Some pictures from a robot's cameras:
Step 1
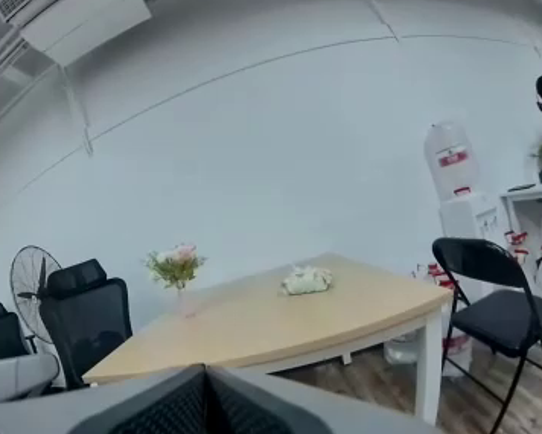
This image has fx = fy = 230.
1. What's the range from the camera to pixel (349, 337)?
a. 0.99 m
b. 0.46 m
b
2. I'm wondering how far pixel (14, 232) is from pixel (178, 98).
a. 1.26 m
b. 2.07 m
b
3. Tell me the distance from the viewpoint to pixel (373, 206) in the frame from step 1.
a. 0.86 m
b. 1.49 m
b
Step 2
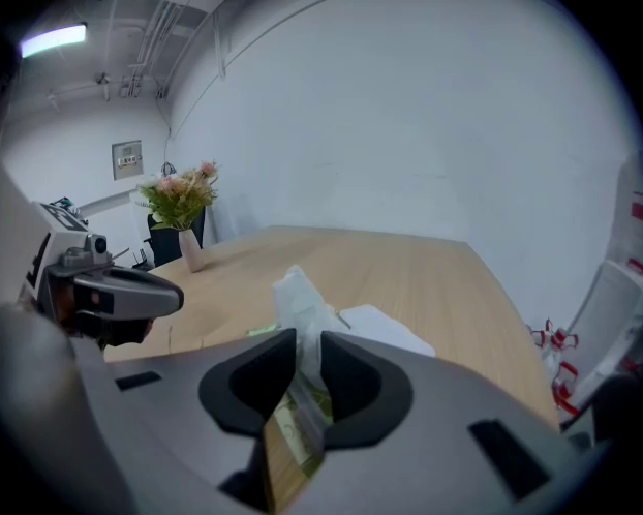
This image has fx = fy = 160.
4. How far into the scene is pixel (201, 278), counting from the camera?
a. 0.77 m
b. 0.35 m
b
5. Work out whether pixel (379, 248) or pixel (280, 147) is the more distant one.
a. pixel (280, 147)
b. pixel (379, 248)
a
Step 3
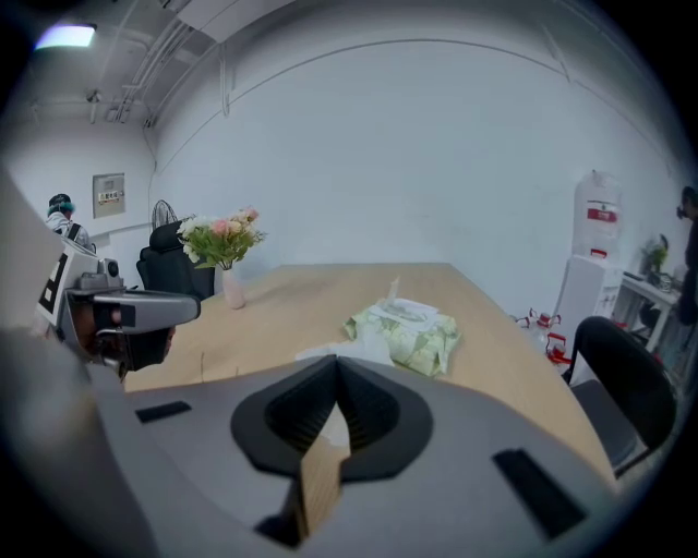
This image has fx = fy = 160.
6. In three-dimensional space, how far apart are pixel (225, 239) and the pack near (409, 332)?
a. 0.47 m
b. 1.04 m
a
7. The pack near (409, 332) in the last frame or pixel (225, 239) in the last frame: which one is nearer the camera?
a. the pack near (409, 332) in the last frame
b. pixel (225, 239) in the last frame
a
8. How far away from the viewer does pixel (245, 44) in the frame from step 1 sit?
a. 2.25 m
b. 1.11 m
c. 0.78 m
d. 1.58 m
d
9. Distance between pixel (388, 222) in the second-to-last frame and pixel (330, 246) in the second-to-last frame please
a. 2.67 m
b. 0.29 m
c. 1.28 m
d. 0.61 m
b
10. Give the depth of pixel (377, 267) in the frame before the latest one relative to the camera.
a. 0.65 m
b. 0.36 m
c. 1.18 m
b
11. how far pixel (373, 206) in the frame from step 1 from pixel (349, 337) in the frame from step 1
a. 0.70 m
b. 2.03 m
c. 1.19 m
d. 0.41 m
c
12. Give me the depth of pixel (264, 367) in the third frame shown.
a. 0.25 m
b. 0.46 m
a
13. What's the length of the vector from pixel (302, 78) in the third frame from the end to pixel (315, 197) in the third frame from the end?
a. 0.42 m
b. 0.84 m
b
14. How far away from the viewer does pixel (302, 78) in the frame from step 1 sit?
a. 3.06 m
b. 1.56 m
b
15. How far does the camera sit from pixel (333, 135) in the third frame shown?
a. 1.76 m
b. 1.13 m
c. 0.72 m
c
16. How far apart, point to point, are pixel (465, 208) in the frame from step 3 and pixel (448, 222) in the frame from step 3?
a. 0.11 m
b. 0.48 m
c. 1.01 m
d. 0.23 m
a
